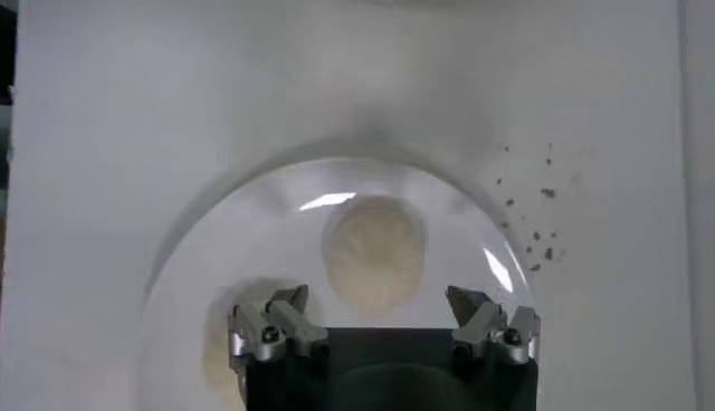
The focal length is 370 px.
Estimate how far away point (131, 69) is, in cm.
29.6
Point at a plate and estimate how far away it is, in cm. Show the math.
Pixel: (249, 251)
Edge pixels: (143, 329), (481, 210)
Apparent size = √((481 - 143)² + (329 - 210)²) = 358 px
Physical size ≈ 27.4 cm
Depth = focal length · physical size / apparent size = 370 · 27.4 / 358 = 28.3 cm
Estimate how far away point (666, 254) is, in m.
0.36
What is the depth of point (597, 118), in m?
0.36
